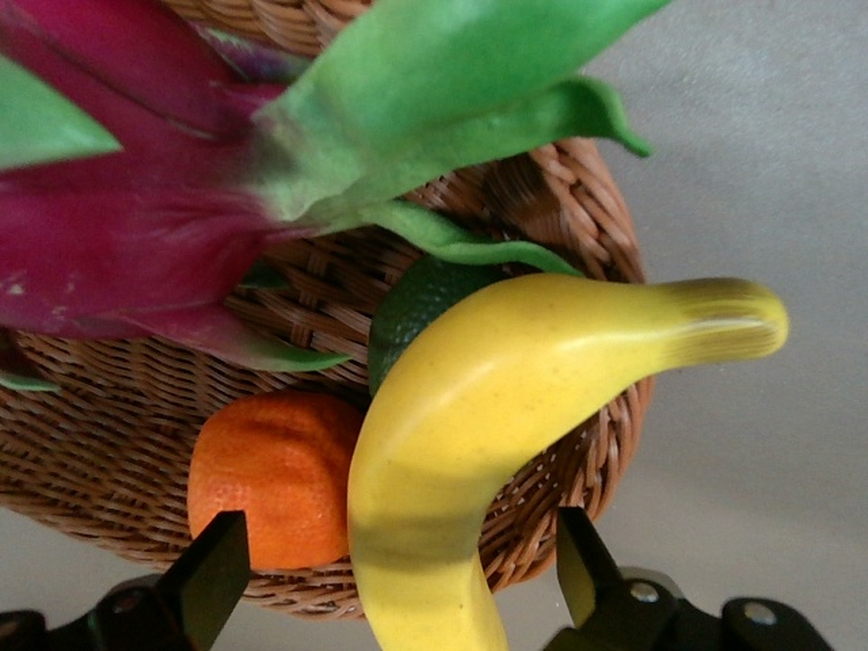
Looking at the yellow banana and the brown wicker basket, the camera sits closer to the yellow banana.
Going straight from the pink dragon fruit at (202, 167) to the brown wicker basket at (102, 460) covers one hundred eighty-four millimetres.
